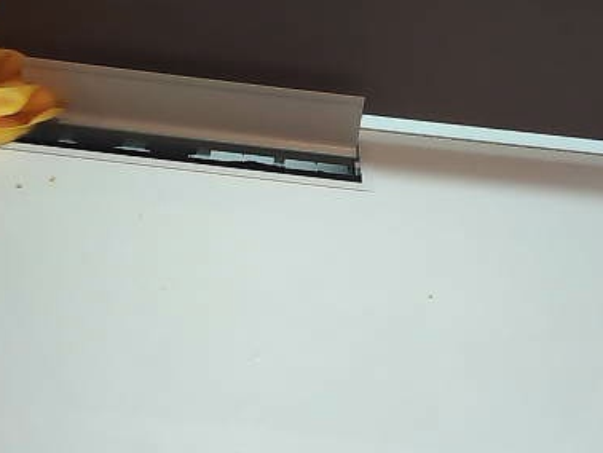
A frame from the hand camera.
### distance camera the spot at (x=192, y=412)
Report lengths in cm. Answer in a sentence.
The camera's distance to the spot at (x=192, y=412) comes out to 43 cm.

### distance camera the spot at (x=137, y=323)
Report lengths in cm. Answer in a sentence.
The camera's distance to the spot at (x=137, y=323) comes out to 50 cm.

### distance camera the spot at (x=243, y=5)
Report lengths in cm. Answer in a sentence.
The camera's distance to the spot at (x=243, y=5) comes out to 74 cm.

